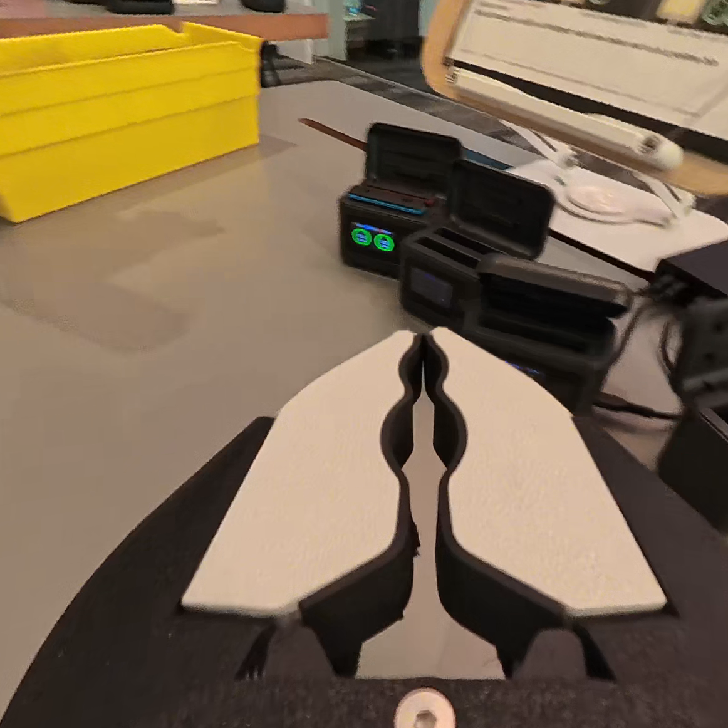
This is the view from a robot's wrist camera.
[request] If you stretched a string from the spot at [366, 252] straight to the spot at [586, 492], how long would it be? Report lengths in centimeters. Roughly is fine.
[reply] 32 cm.
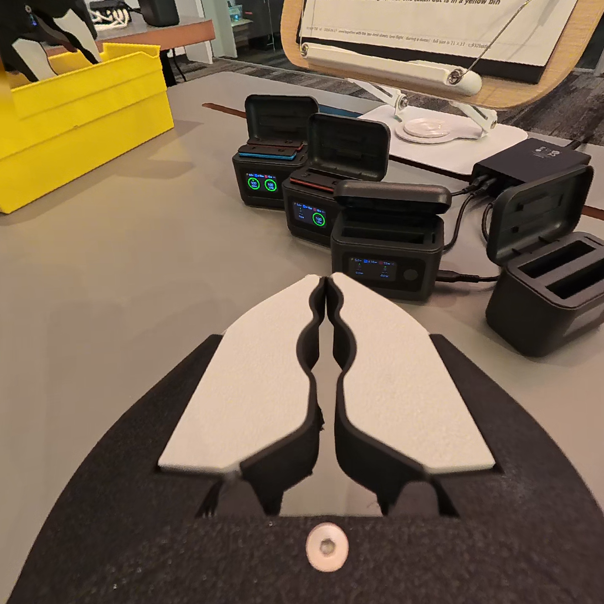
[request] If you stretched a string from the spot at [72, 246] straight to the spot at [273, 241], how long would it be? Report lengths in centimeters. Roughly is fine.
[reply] 19 cm.
